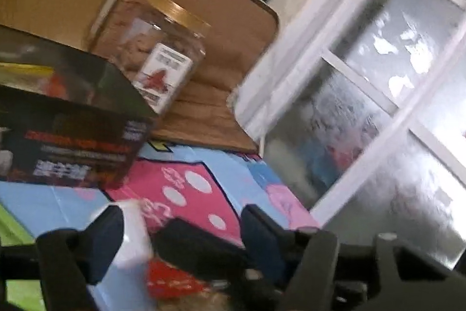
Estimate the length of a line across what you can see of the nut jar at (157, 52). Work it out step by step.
Physical size ~ 10.6 cm
Edges: (125, 31), (191, 74)
Size in pixels = sqrt((191 - 125)**2 + (74 - 31)**2) = 79 px
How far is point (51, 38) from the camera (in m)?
0.452
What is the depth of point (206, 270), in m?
0.143
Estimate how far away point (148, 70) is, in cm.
43.9
